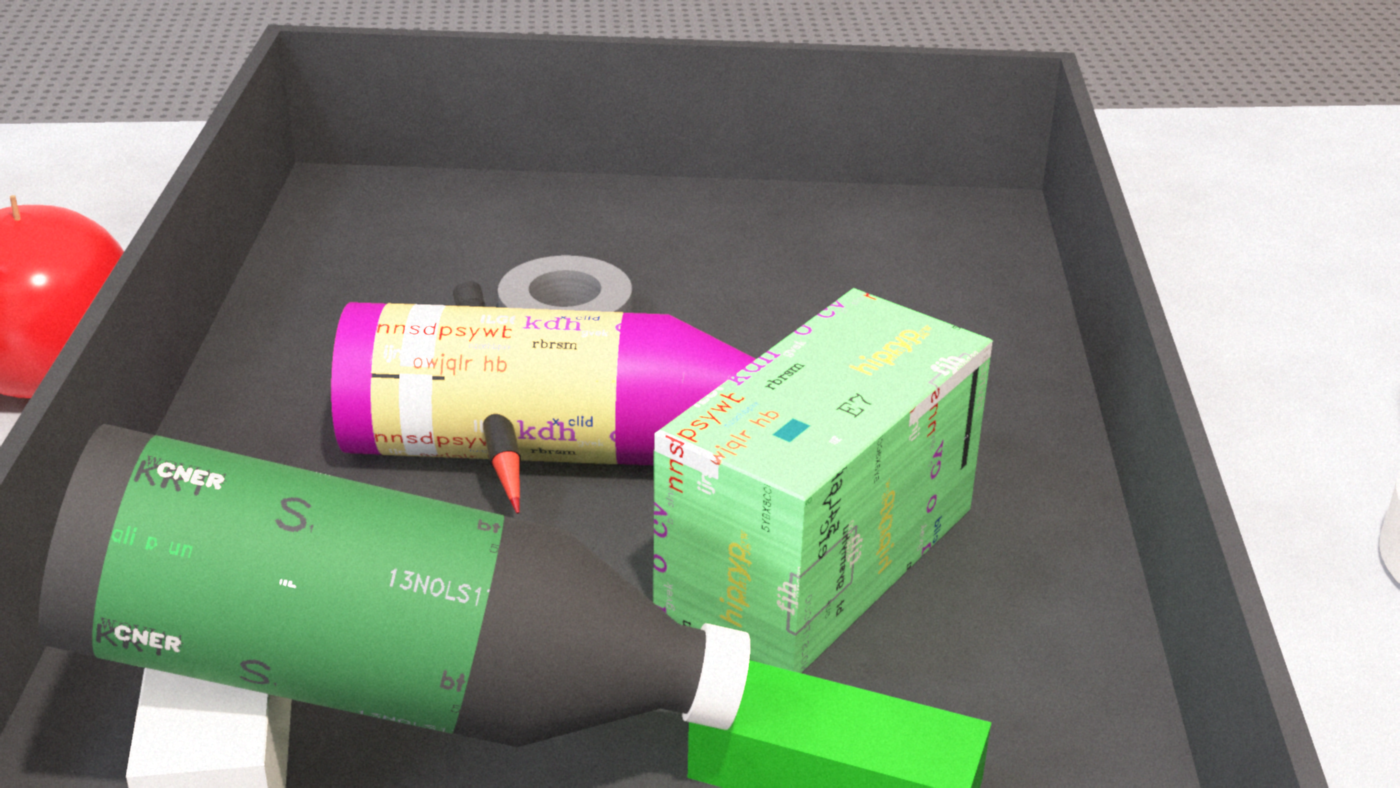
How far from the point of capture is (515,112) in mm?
900

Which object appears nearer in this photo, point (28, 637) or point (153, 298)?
point (28, 637)

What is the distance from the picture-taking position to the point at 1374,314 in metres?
0.821

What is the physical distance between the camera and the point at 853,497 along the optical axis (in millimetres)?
590

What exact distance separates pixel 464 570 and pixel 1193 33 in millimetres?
2686

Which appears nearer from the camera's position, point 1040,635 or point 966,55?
point 1040,635

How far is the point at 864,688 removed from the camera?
0.601 m

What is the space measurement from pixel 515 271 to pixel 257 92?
16.4cm

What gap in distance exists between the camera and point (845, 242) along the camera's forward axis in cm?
86.2

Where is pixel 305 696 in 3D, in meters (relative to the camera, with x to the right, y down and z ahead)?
(-0.114, 0.087, 0.514)

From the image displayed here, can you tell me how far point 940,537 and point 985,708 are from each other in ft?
0.297

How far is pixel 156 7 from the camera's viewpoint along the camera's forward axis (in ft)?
9.706

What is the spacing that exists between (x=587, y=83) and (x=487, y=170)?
72 millimetres

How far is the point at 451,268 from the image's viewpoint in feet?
2.732

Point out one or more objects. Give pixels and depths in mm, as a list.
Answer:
- bottle [362,599]: 499 mm

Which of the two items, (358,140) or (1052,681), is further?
(358,140)

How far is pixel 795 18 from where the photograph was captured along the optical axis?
297.7 cm

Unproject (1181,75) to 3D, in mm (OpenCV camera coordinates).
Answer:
(759, -502, 2812)
